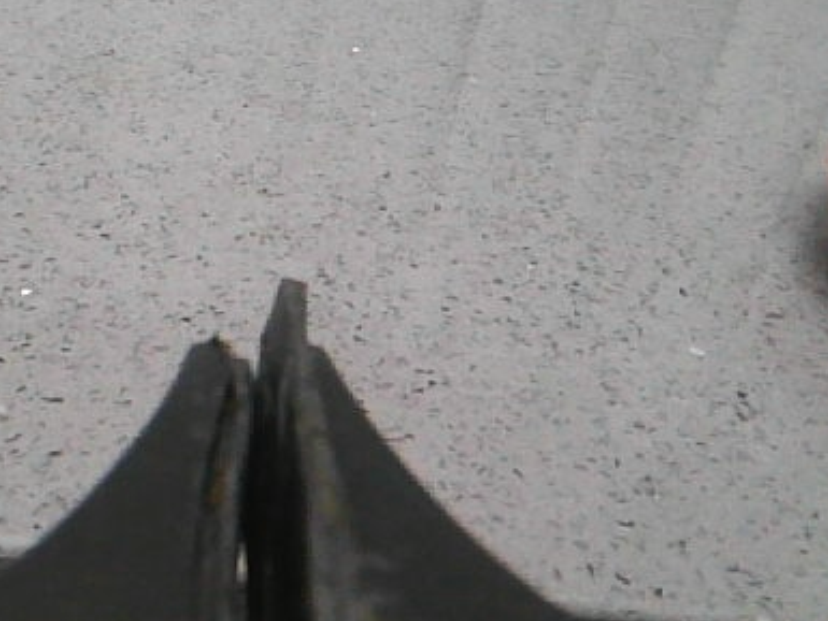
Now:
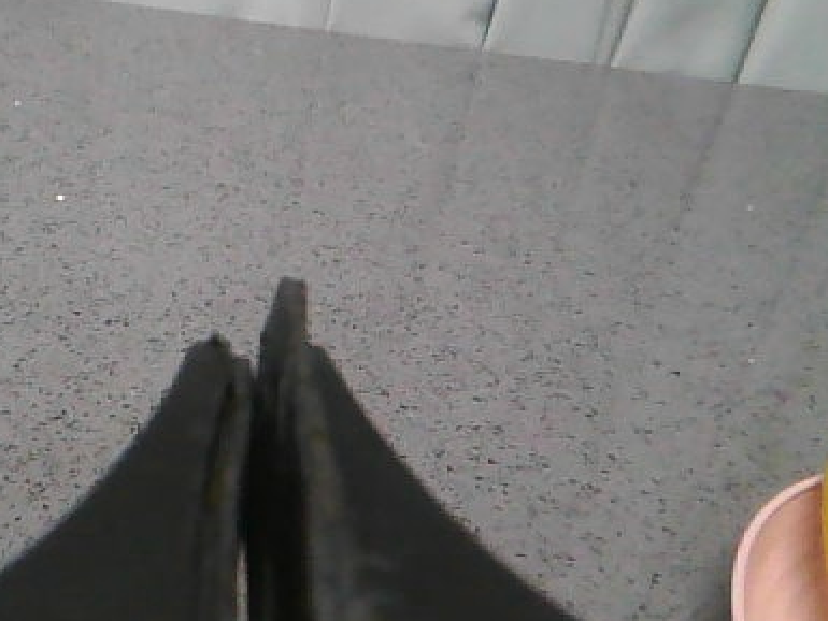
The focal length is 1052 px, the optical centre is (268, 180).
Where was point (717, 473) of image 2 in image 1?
[795, 136]
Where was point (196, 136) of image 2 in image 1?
out of view
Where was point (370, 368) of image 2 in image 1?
[428, 47]
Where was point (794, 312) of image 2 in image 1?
out of view
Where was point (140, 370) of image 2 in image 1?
[189, 30]
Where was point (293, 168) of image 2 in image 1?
out of view
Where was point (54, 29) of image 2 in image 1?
out of view
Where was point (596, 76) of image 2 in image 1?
out of view
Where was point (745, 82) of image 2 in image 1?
out of view
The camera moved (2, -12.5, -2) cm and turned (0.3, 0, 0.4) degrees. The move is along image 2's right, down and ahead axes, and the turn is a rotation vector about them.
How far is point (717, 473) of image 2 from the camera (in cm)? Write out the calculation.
In image 1: (795, 136)
Lens distortion: small
Without the rotation = (795, 136) rotated by (-0.3, 0, -0.4) degrees = (795, 138)
Disparity in y = 138 - 473 = -335 px
Pixels from centre = 138 - 180 = -42 px
Depth = (focal length * move down - pixels from centre * move ahead) / disparity = (1052 * (-12.5) - (-42) * (-2)) / (-335) = (-13150 - 84) / (-335) = -13234 / (-335) = 39.5 cm
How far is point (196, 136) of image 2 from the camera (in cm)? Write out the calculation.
In image 1: out of view, so can't triangulate
Depth by eye ≈ 58.2 cm
